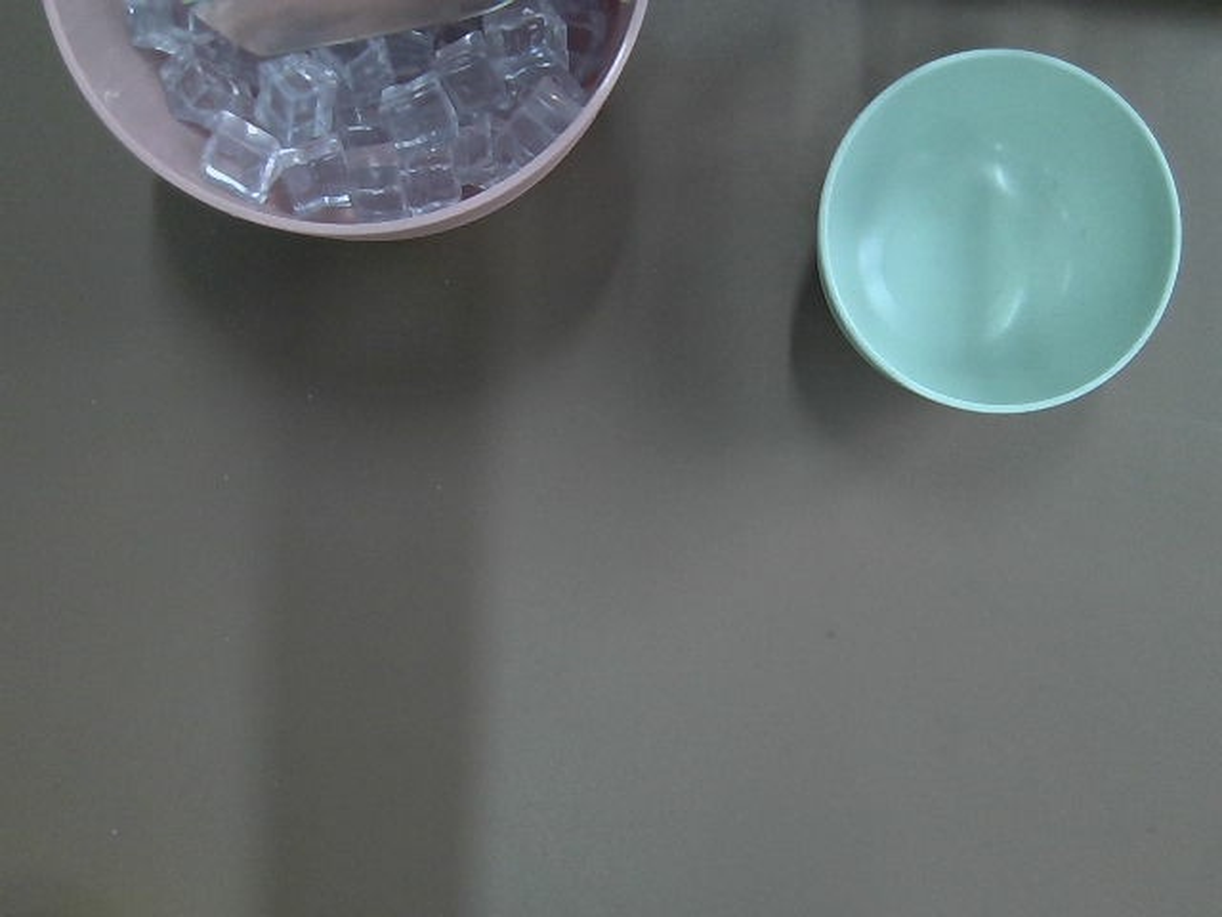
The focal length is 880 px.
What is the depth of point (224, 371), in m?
0.374
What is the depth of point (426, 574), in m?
0.376
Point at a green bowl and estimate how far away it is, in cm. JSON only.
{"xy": [999, 209], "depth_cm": 37.3}
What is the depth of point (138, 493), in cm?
37.2
